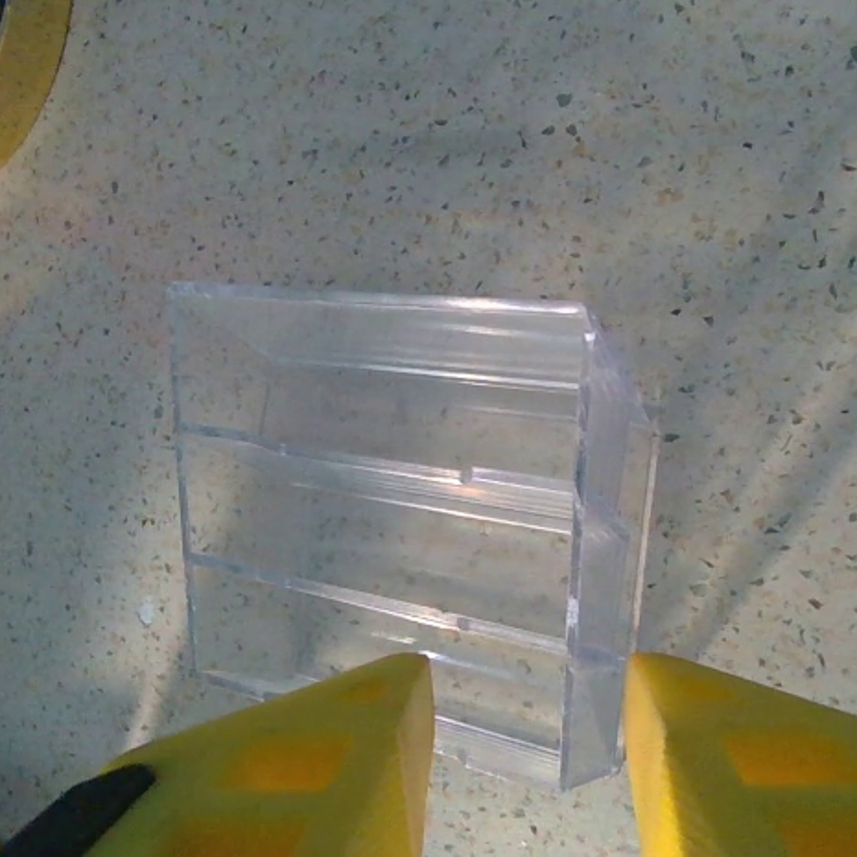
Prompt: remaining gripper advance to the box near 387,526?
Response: ~4.4 inches

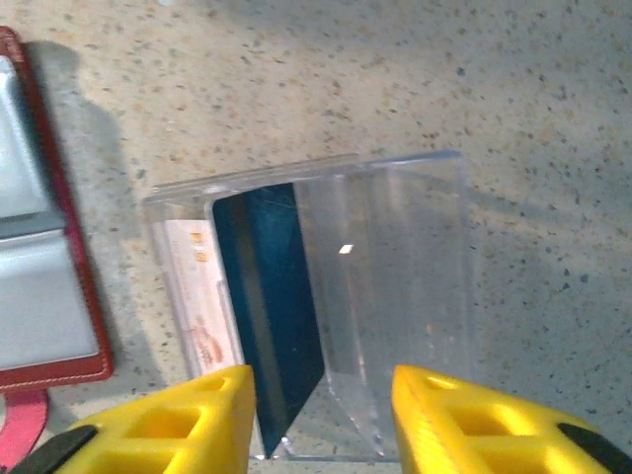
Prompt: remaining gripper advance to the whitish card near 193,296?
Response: ~2.7 inches

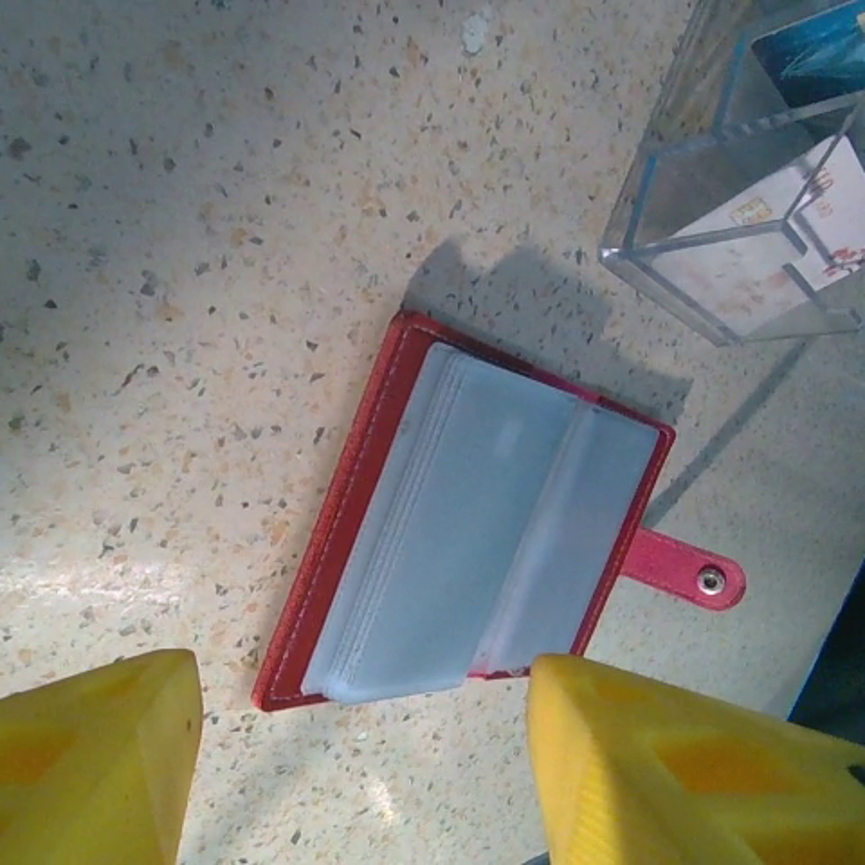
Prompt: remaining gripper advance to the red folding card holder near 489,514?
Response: ~3.8 inches

